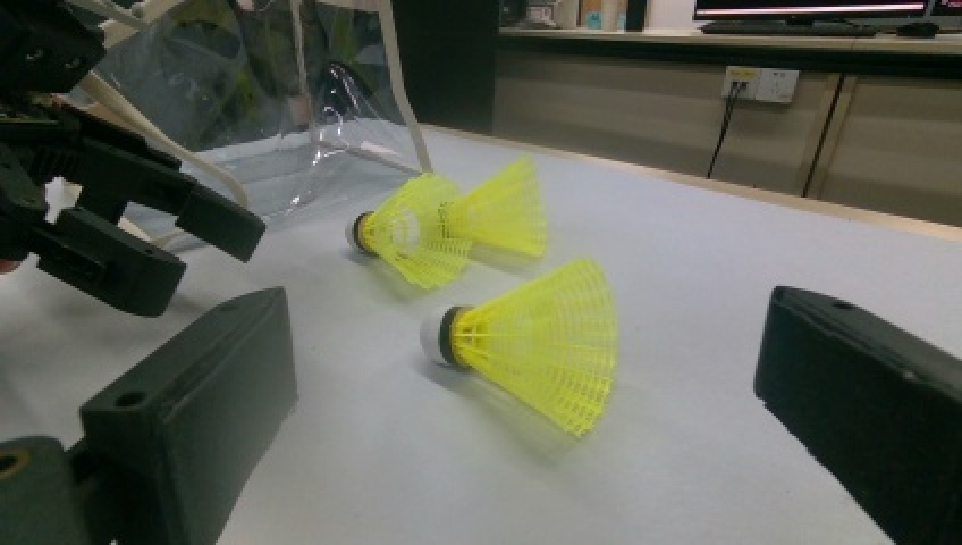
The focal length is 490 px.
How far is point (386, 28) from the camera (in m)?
0.386
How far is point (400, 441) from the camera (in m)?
0.185
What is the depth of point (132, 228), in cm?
34.0
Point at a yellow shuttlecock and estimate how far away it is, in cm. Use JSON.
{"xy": [402, 232], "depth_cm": 31.7}
